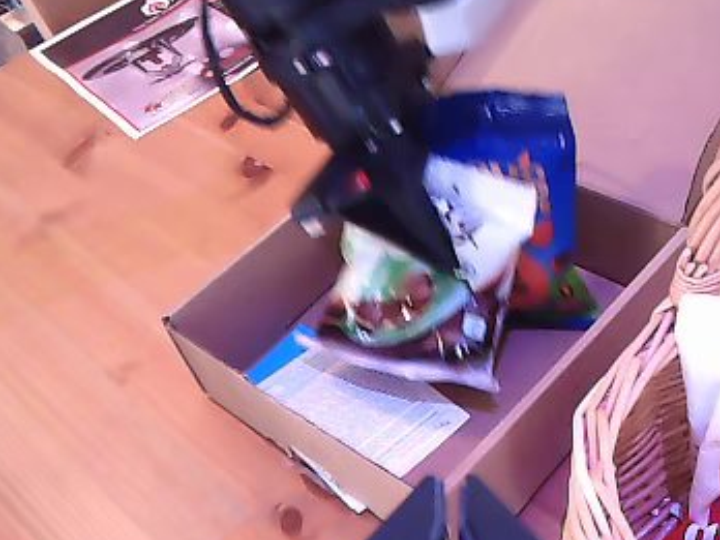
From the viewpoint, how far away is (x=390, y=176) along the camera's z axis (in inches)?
17.49

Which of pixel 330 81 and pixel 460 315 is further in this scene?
pixel 460 315

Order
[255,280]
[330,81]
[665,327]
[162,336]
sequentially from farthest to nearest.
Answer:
1. [162,336]
2. [255,280]
3. [330,81]
4. [665,327]

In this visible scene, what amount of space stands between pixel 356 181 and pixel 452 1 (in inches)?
3.77

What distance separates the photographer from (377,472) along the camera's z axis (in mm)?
417

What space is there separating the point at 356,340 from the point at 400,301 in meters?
0.032

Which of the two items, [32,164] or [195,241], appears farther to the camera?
[32,164]

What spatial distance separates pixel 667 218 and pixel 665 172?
0.087 ft

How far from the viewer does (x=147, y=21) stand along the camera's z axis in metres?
0.917

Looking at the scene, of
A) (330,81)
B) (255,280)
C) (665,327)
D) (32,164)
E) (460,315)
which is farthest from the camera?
(32,164)

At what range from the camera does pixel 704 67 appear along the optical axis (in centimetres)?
50.5

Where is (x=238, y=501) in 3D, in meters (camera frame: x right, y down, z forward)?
(-0.064, 0.123, 0.498)

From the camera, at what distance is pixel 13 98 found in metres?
0.867

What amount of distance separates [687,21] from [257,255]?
0.278m

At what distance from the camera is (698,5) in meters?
0.529

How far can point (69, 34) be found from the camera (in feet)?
3.055

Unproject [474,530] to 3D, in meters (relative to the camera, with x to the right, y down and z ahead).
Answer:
(0.014, 0.031, 0.110)

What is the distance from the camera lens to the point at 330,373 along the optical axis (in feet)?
1.778

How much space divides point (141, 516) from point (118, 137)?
372mm

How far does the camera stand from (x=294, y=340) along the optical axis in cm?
56.8

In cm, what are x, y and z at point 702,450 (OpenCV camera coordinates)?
(13.5, 7.1, 35.9)

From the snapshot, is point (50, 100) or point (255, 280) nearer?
point (255, 280)

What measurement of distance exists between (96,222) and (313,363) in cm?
24.4
